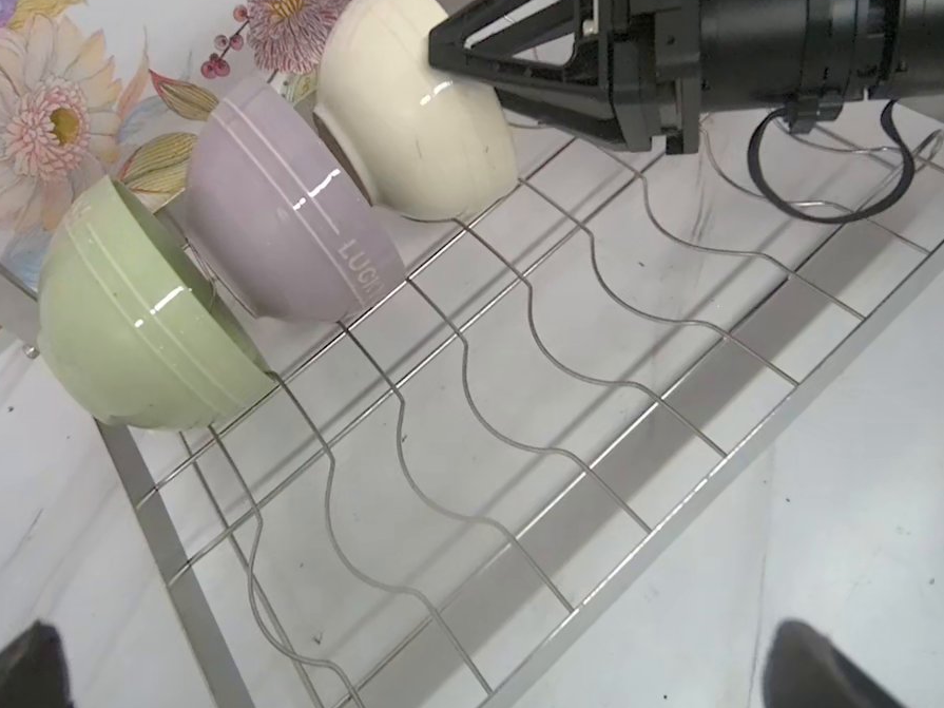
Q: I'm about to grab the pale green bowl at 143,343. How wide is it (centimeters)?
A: 9.4
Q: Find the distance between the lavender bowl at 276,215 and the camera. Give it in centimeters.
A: 28.3
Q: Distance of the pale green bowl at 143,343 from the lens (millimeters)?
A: 270
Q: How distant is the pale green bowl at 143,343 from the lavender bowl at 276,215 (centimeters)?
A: 6.8
